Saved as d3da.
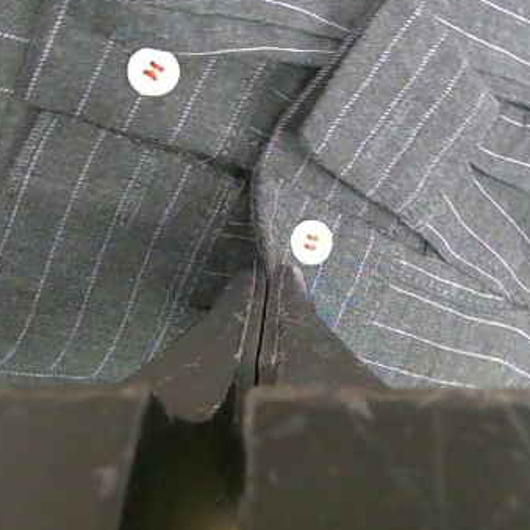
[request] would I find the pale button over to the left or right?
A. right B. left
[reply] B.
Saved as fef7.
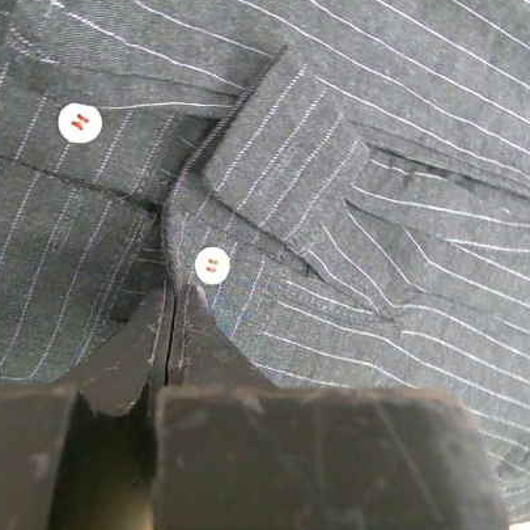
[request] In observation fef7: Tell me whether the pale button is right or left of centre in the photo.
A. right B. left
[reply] B.
